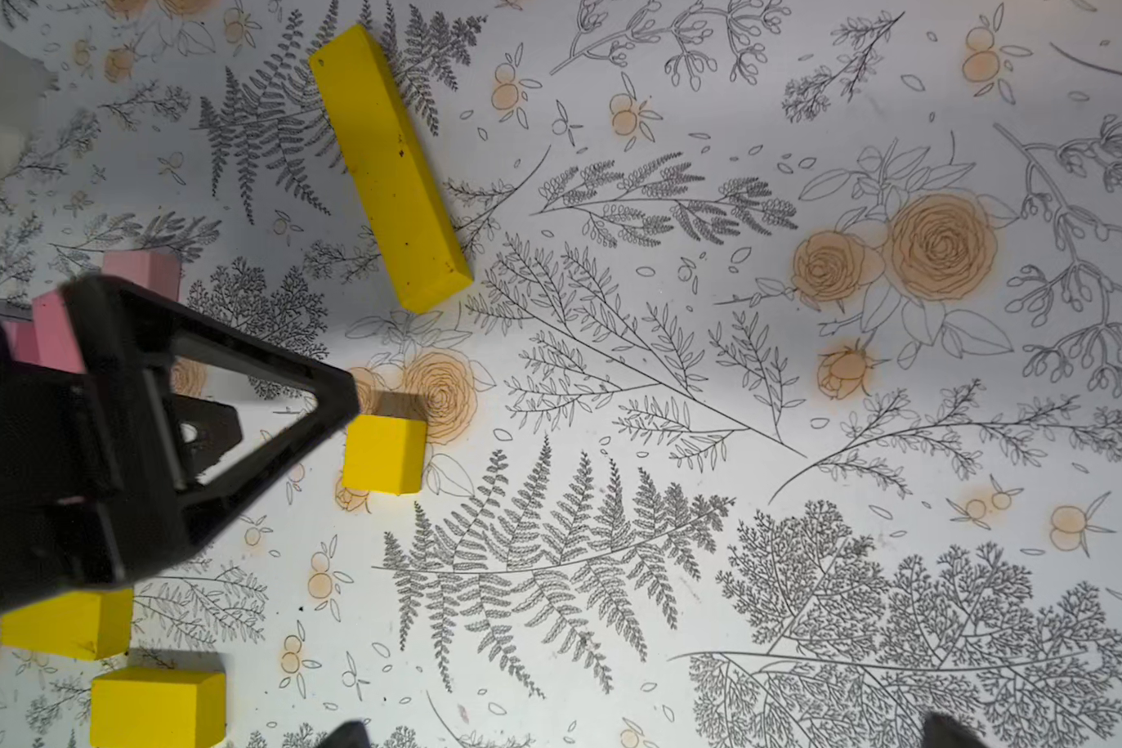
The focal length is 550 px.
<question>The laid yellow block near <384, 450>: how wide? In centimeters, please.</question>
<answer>Looks like 3.3 cm.</answer>
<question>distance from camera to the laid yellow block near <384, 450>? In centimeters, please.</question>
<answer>Close to 23.7 cm.</answer>
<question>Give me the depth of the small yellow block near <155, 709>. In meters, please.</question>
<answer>Depth: 0.255 m.</answer>
